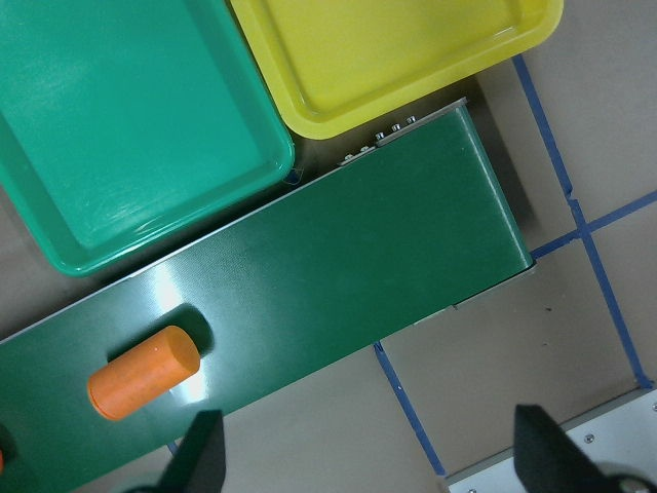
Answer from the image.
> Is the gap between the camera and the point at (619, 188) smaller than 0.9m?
yes
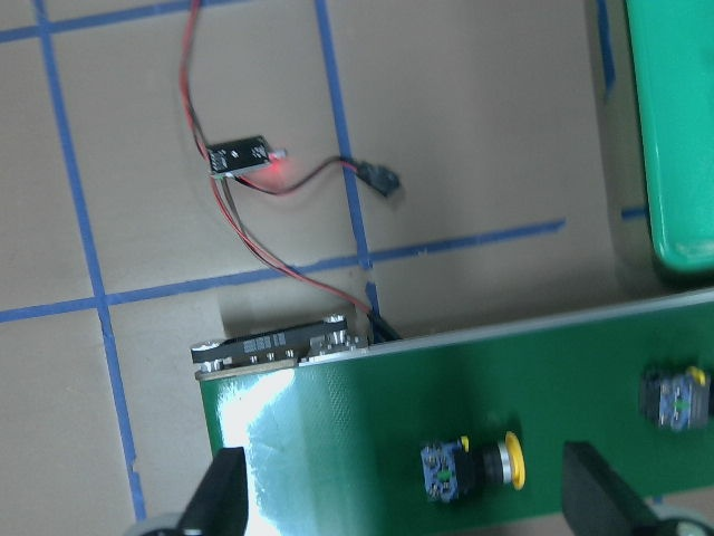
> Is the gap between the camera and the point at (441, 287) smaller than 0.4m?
no
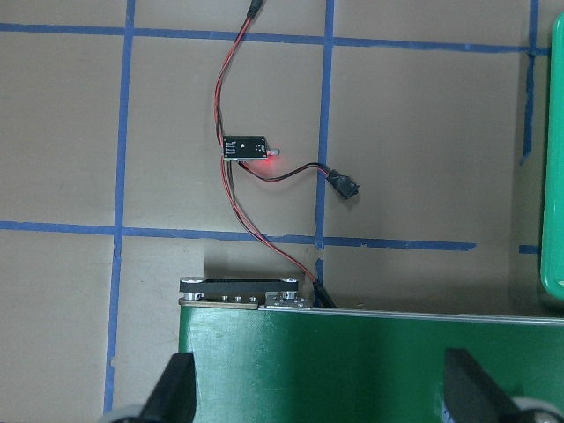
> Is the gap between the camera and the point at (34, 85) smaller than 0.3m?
no
